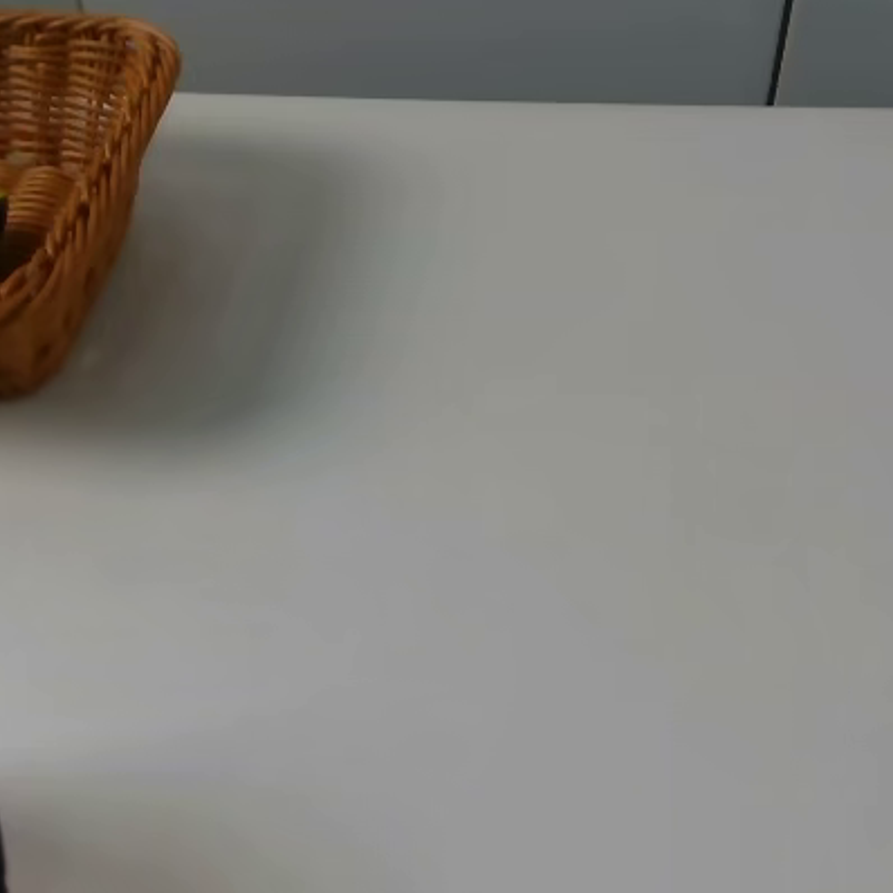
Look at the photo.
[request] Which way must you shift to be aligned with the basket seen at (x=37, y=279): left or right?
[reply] left
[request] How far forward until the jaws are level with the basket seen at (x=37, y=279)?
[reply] about 36.4 centimeters
